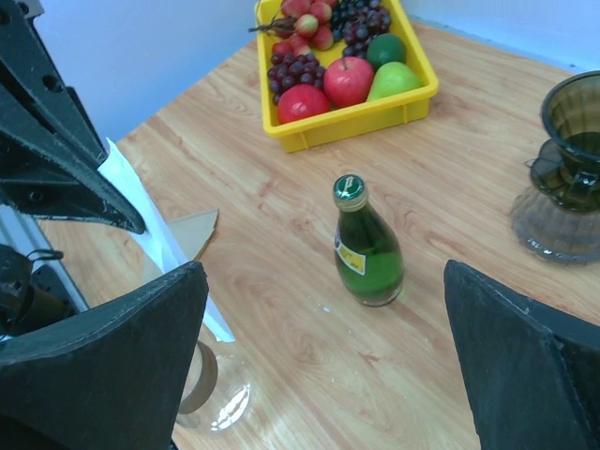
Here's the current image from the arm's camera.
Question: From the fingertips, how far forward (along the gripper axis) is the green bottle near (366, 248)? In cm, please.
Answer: 13.0 centimetres.

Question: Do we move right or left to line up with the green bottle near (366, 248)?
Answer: Easy: right.

